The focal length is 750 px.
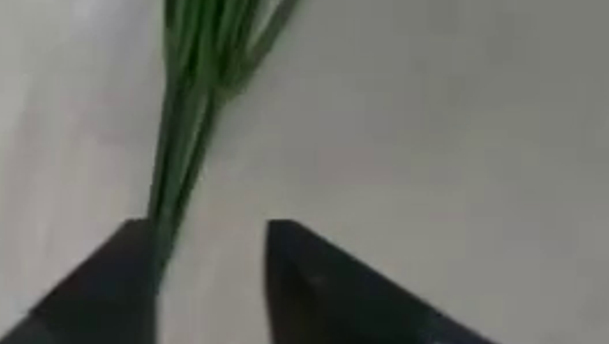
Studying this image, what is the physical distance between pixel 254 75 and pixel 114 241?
0.066 m

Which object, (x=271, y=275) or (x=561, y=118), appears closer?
(x=271, y=275)

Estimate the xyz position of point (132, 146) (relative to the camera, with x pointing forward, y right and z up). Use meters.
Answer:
(0.158, -0.037, 0.005)

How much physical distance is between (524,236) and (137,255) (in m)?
0.097

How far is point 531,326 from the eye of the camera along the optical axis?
0.170 meters

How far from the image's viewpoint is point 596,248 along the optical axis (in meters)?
0.165

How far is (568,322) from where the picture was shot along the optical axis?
6.69 inches

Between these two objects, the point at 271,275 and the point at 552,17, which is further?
the point at 552,17

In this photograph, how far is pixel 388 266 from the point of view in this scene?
0.166 m

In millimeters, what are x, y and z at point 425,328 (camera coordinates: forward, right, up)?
(77, 11, -15)

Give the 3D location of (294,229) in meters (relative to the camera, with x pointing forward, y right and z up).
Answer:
(0.105, -0.002, -0.008)

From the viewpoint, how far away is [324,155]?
0.159 meters

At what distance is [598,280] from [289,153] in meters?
0.067

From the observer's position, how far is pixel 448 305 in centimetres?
16.9

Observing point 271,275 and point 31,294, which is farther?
point 31,294

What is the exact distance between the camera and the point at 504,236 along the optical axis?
0.539ft

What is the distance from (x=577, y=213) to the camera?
0.534ft

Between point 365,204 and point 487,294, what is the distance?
0.032 metres

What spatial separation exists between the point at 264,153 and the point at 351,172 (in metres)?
0.018

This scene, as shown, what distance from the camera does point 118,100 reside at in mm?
155
